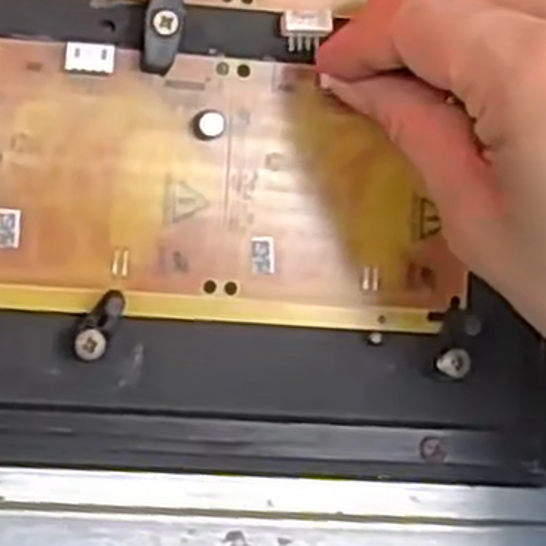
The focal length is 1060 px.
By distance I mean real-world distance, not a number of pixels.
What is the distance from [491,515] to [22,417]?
134 mm

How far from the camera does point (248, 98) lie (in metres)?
0.30

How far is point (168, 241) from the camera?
0.967 feet

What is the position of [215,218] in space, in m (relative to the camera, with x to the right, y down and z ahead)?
(-0.016, -0.015, 0.297)

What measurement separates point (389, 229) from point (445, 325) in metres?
0.03

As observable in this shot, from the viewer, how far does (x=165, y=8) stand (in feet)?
0.92

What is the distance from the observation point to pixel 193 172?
0.968ft

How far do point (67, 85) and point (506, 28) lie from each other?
12.1 centimetres

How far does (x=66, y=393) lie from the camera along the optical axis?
291mm

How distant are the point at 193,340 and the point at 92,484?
0.155 feet

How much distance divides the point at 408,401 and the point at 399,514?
3.1cm

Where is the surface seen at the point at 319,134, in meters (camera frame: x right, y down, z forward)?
(0.013, -0.040, 0.303)

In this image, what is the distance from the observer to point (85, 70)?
281mm

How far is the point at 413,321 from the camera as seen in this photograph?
311mm

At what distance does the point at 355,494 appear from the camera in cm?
30.6

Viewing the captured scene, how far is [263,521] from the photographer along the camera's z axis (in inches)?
11.72

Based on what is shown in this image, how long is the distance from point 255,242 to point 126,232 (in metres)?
0.04

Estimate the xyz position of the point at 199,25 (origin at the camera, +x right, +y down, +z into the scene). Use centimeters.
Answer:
(-2.0, -7.0, 29.4)
